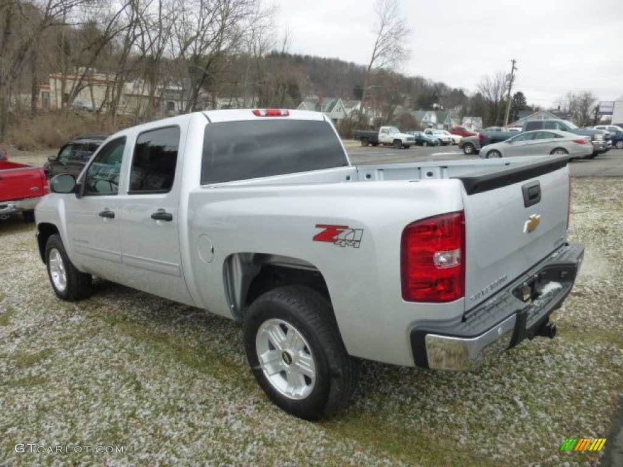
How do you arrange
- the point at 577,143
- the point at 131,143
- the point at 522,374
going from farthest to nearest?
the point at 577,143 → the point at 131,143 → the point at 522,374

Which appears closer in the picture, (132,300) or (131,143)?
(131,143)

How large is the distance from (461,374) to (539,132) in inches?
712

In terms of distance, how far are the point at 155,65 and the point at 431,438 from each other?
40.7 m

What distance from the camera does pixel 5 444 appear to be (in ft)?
9.17

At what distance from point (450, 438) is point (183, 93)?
4267 centimetres

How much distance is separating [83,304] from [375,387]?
3337 mm

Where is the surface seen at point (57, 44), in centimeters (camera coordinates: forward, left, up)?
(3303, 1789, 1330)

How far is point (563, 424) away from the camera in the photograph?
8.96 feet

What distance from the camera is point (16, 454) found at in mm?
2713

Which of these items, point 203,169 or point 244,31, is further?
point 244,31

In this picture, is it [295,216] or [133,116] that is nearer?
[295,216]

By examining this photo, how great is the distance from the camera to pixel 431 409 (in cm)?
295

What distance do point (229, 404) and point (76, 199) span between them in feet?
8.66

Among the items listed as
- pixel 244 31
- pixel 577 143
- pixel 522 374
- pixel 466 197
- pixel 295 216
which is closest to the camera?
pixel 466 197

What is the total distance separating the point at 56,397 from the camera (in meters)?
3.25

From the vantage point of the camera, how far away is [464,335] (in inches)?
84.7

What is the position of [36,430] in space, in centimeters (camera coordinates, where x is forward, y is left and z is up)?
(291, 171, -122)

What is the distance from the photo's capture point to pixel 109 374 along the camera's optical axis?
3508 mm

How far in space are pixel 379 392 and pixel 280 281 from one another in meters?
1.00

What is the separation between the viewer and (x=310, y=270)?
2.82m

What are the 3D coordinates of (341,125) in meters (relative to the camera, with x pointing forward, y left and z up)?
(57.78, -3.63, 13.30)

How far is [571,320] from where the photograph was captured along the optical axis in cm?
411
